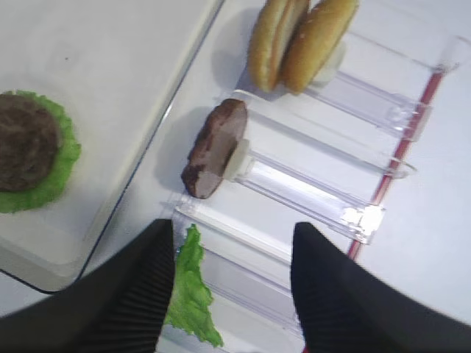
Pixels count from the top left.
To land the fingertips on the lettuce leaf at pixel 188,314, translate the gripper 0.04 m to the left, 0.14 m down and 0.12 m forward.
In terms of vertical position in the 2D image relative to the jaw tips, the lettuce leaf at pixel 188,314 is further down.
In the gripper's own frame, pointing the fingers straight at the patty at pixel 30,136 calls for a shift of 0.18 m to the left and 0.03 m down.
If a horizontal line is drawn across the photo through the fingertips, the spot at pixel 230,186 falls above it.
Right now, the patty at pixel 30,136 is 0.28 m from the gripper tips.
